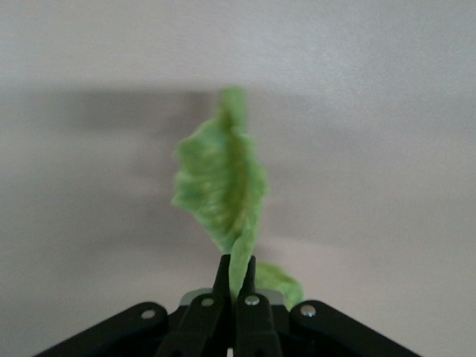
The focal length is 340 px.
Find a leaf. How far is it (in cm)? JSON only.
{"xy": [220, 180], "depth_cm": 16.5}
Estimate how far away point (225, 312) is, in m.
0.118
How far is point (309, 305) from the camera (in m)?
0.110
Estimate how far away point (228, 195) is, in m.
0.165
